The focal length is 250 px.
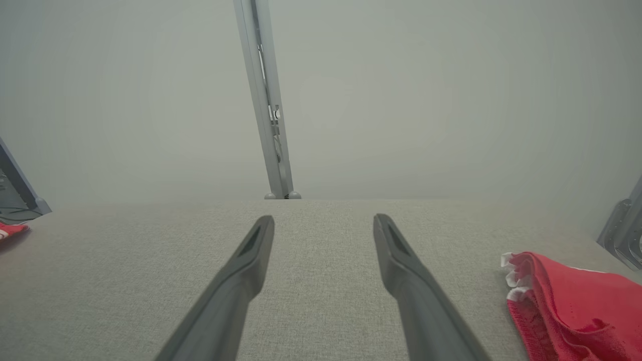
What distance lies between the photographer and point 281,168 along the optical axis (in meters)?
0.754

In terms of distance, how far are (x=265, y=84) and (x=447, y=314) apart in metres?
0.689

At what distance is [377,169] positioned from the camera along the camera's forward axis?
70.4 cm

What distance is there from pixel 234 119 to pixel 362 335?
639 millimetres

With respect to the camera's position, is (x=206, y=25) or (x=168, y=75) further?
(x=168, y=75)

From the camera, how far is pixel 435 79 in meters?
0.571

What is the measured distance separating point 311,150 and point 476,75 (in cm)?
43.2

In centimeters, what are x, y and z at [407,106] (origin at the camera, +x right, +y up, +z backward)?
(21.6, 23.3, -61.0)

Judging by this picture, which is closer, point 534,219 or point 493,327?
point 493,327

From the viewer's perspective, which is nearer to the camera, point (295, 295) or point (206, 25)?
point (295, 295)

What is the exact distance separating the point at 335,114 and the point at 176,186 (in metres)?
0.573

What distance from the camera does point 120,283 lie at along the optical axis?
0.968ft

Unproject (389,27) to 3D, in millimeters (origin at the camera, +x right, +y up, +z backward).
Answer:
(153, 379, -536)

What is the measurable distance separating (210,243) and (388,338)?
263 mm

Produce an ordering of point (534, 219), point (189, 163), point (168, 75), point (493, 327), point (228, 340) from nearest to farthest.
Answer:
point (228, 340) → point (493, 327) → point (534, 219) → point (168, 75) → point (189, 163)

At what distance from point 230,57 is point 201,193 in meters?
0.427

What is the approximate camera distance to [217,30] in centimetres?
58.4

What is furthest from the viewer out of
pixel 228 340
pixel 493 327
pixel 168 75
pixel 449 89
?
pixel 168 75

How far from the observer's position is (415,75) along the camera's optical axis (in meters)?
0.574

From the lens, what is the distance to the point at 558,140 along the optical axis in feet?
1.918

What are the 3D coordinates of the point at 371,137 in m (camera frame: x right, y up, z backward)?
(0.137, 0.169, -0.663)

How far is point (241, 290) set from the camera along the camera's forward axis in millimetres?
73

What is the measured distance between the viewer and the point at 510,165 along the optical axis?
0.636 m
